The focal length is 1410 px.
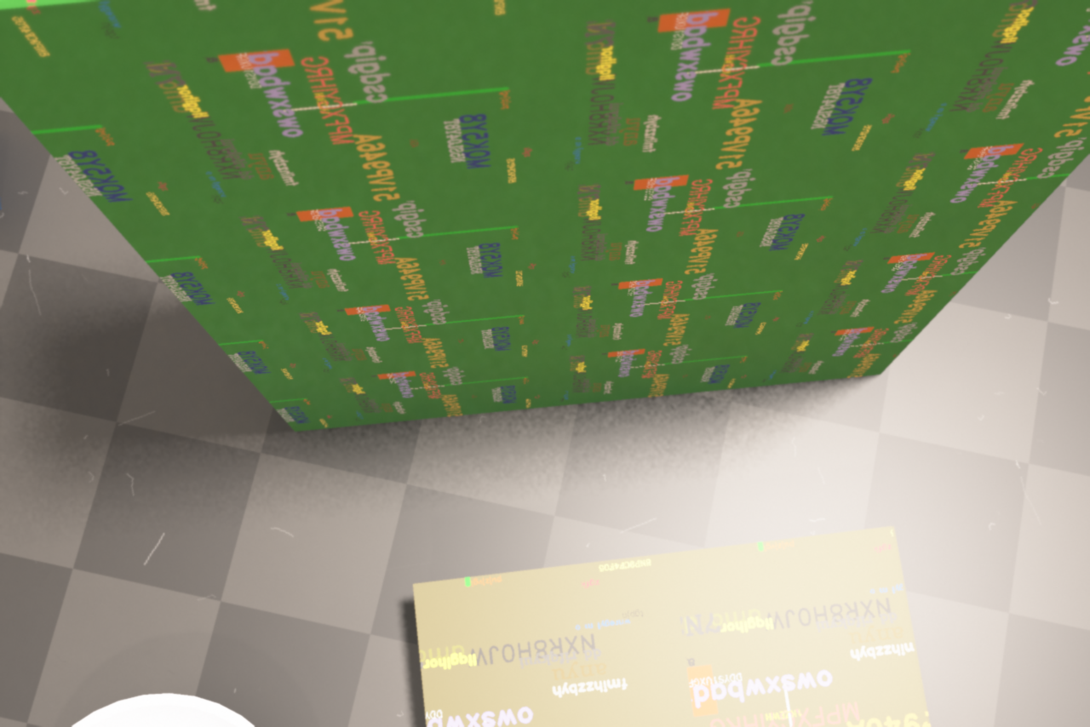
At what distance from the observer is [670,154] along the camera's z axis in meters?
0.26

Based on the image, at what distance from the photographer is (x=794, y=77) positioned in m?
0.24

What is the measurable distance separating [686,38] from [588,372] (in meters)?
0.21

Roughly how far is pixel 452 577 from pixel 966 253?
0.639ft

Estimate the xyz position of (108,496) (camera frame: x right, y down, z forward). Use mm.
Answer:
(-141, 43, 457)

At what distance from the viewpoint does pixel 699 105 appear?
0.797ft

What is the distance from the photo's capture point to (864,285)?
14.22 inches

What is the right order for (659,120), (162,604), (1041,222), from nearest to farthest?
(659,120) → (162,604) → (1041,222)

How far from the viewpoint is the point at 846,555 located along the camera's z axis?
42.4 cm

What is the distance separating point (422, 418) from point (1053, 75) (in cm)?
26.0

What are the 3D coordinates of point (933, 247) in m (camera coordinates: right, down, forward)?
(0.092, -0.028, 0.335)

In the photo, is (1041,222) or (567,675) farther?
(1041,222)

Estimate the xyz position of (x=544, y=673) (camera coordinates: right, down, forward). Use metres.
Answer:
(0.000, 0.091, 0.416)

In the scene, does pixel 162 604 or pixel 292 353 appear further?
pixel 162 604

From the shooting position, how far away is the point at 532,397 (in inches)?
17.64

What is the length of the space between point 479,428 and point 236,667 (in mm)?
108

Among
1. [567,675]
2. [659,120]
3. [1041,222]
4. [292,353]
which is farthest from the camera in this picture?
[1041,222]

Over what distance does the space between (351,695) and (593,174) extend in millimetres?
233

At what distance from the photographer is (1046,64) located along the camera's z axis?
0.790 feet

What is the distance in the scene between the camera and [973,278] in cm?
47.4

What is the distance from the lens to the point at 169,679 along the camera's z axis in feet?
1.45

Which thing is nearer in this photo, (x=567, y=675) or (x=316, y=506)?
(x=567, y=675)

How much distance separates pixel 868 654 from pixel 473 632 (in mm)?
117
